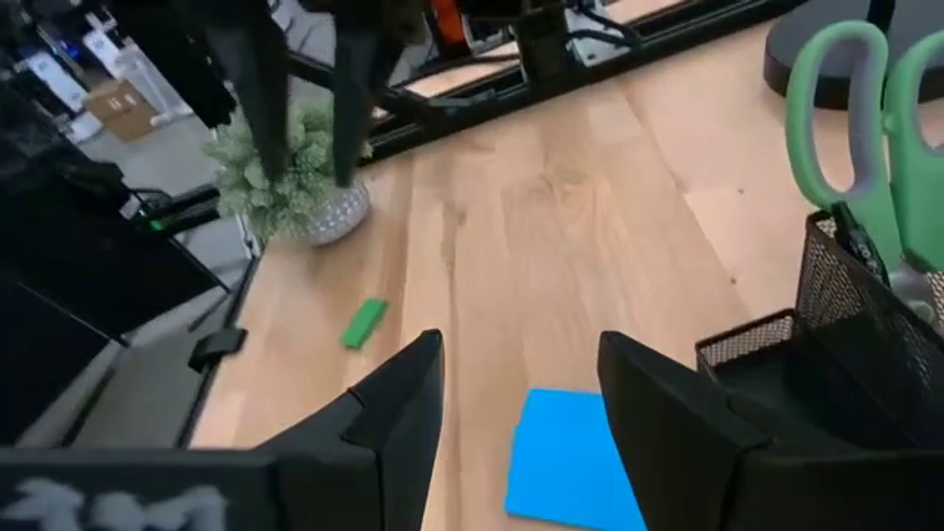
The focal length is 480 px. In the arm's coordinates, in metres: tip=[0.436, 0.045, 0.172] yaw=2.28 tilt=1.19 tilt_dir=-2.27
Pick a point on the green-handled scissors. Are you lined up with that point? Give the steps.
Green-handled scissors: pixel (896, 201)
Spot straight below the gripper: below the image
Offset right in the image ≈ 0.135 m
Offset up in the image ≈ 0.086 m
Image right, in the arm's axes = (cos(yaw), sin(yaw)) = (cos(2.28), sin(2.28)) = (-0.651, 0.759)
Image up, in the arm's axes = (-sin(yaw), cos(yaw)) = (-0.759, -0.651)
Move = offset right · image right + offset up · image up = 0.135 · (-0.651, 0.759) + 0.086 · (-0.759, -0.651) = (-0.153, 0.046) m
Target = tip + move = (0.436, 0.045) + (-0.153, 0.046) = (0.283, 0.091) m
Distance to move = √((-0.153)² + 0.046²) = 0.160 m
Lined up (within 0.02 m)? 0.160 ≥ 0.02, so no
